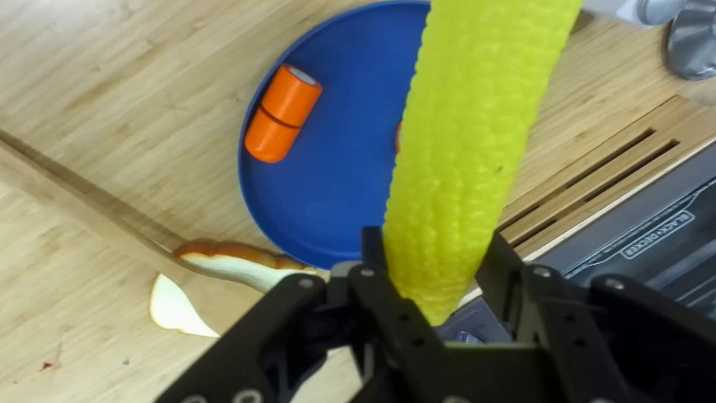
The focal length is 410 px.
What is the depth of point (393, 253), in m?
0.150
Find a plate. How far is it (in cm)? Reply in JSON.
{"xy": [346, 190], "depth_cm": 38.1}
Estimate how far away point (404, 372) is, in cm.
7.7
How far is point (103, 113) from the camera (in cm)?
27.7
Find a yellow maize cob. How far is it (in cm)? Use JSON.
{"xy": [470, 128], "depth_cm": 12.2}
